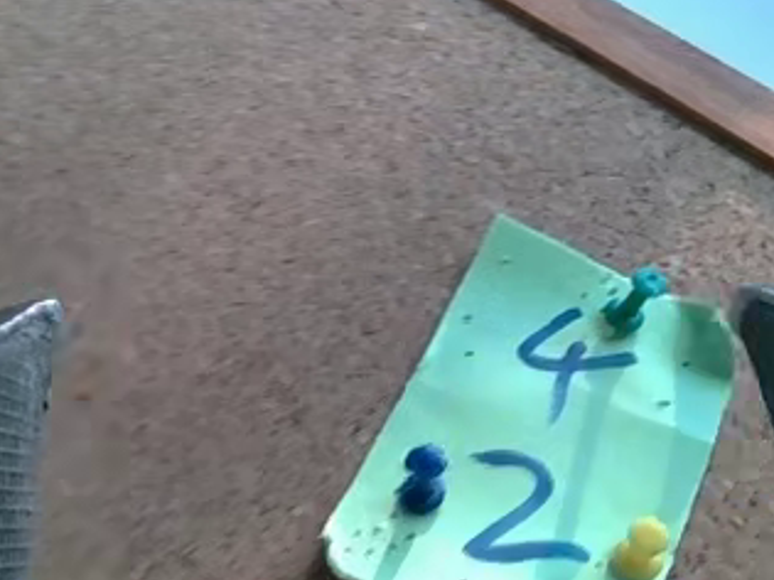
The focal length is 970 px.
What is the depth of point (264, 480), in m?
0.17
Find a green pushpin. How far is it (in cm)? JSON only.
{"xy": [622, 313], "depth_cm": 17.7}
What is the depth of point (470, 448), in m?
0.17
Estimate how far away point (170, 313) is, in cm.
18.7
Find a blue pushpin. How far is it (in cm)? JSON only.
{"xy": [421, 492], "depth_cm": 15.9}
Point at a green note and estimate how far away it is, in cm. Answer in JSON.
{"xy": [573, 441], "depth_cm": 16.7}
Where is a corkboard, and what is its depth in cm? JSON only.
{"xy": [215, 121], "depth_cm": 21.7}
